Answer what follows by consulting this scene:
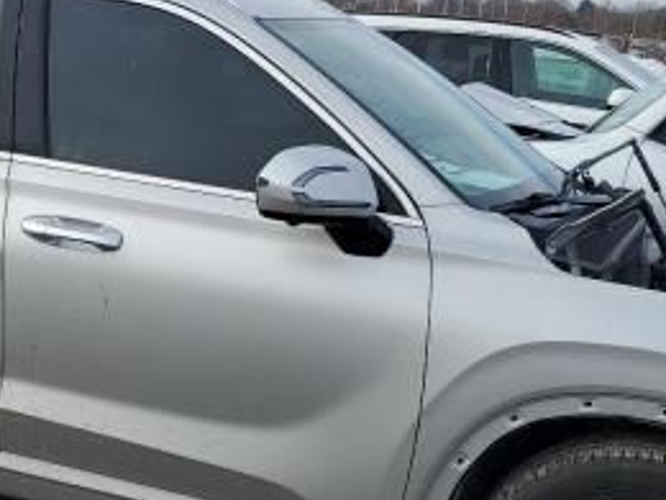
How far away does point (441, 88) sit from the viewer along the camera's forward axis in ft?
14.3

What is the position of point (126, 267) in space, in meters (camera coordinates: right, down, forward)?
(-0.55, 0.05, 3.37)

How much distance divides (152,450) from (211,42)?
1.13 metres

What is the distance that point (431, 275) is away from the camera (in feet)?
10.7

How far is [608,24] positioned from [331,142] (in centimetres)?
7540

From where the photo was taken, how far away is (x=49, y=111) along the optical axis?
3.56 m

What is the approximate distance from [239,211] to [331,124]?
13.4 inches

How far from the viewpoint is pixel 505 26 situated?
35.4 feet

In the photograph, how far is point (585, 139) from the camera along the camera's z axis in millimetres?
6811

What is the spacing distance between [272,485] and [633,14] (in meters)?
79.2

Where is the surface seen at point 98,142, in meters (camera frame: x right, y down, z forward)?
(-0.65, -0.30, 3.52)

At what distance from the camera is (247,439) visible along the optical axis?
337cm

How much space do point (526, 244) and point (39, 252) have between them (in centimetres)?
128

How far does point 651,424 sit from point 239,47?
4.72 feet

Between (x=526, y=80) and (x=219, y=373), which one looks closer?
(x=219, y=373)

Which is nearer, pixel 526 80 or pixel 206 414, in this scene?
pixel 206 414

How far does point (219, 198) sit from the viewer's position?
11.1 ft

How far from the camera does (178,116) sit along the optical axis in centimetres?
351

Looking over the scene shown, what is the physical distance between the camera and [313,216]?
10.5 ft

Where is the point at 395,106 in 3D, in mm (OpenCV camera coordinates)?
(174, -411, 3763)
